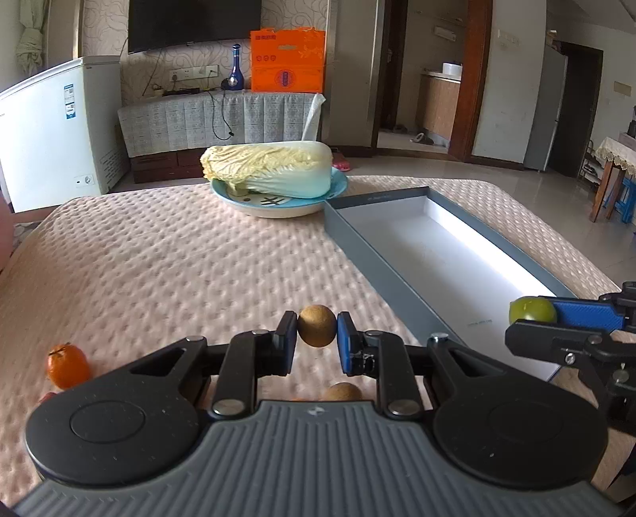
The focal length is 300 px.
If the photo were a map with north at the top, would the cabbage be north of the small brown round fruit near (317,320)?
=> yes
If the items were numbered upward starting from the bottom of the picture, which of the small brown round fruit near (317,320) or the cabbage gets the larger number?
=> the cabbage
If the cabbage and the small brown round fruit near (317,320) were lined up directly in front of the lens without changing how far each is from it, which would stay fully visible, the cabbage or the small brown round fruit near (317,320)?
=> the small brown round fruit
